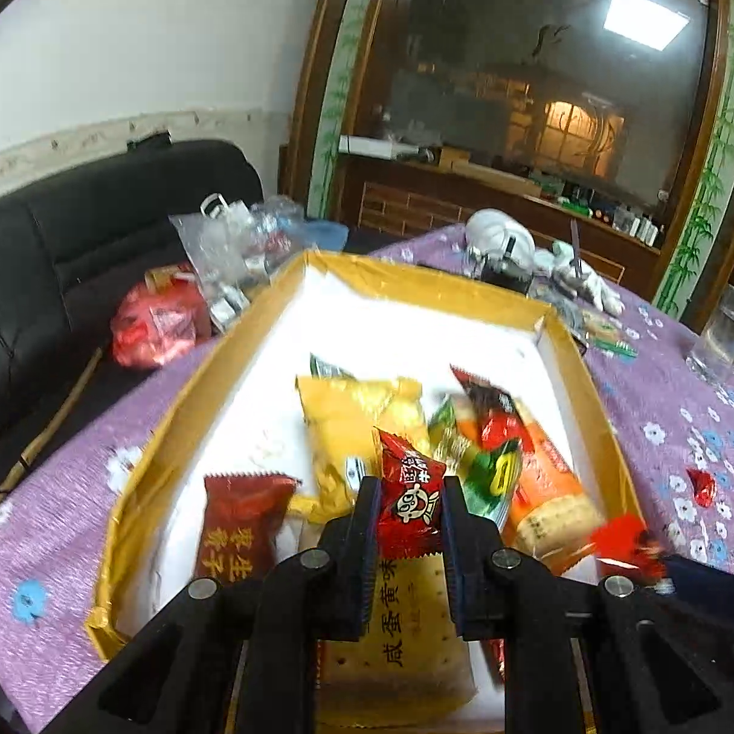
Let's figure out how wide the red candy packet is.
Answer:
1.7 cm
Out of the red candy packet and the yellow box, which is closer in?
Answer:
The red candy packet is closer to the camera.
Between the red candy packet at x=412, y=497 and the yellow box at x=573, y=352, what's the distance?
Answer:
approx 21.5 cm
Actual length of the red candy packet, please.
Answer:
Probably 3.5 cm.
